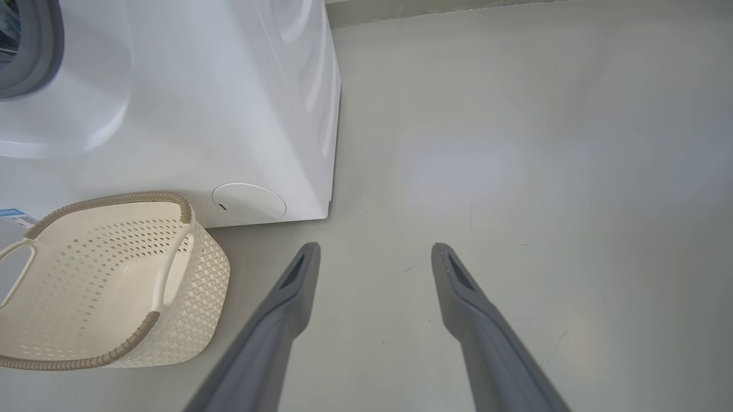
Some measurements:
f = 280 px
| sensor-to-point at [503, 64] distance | 65.5 centimetres |
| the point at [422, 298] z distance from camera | 37.7 centimetres |
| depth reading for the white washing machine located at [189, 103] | 27.0 centimetres |
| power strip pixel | Not in view |
